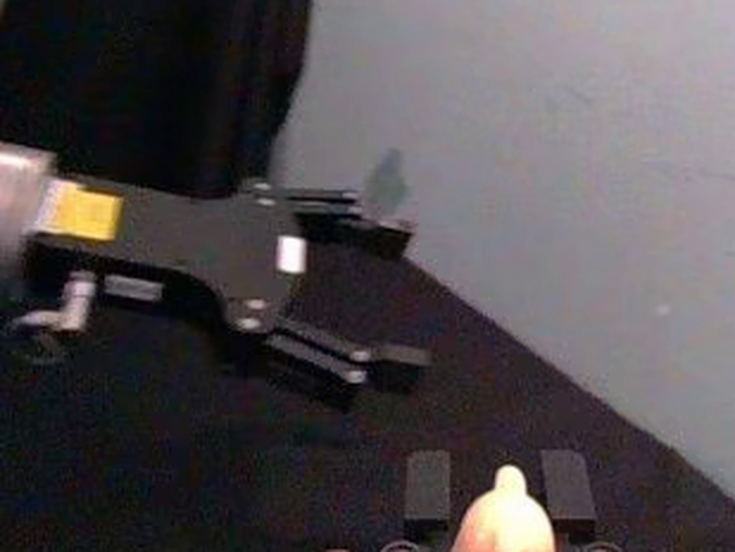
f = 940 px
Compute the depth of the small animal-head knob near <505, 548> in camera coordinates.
Maybe 5.3 in.
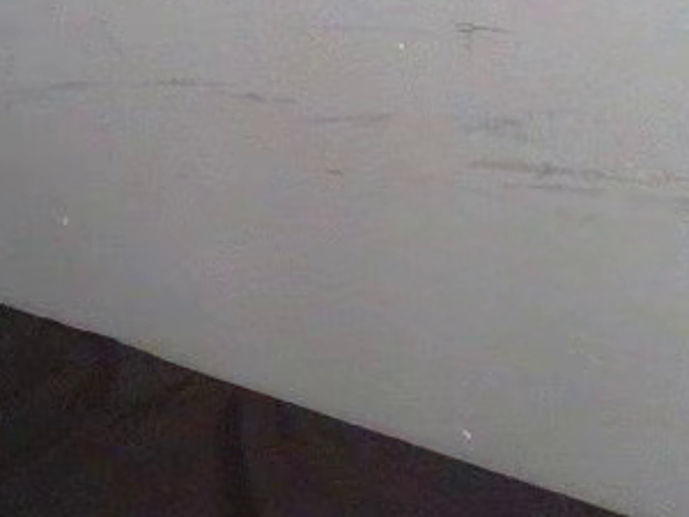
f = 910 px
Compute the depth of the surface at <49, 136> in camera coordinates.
Maybe 22.5 in.
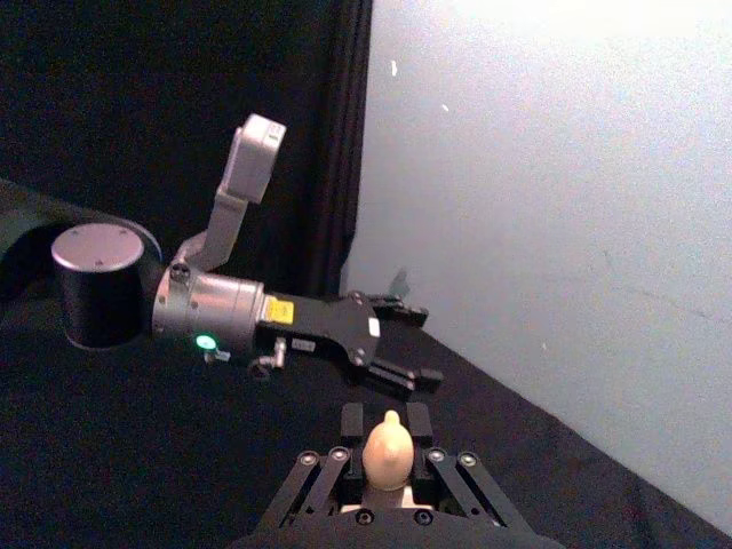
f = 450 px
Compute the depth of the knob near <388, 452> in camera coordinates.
Maybe 5.2 in.
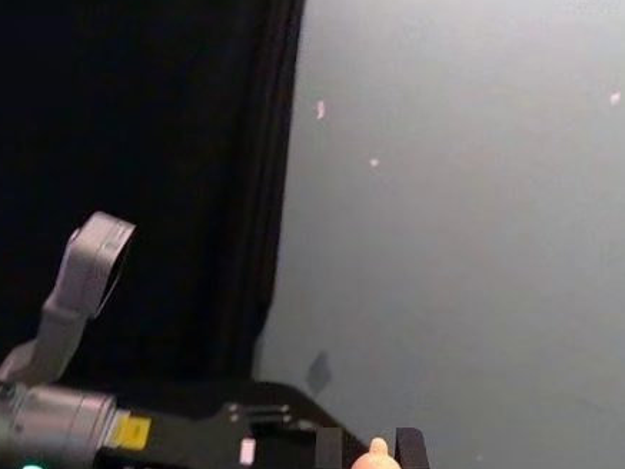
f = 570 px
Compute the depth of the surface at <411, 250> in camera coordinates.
Maybe 27.5 in.
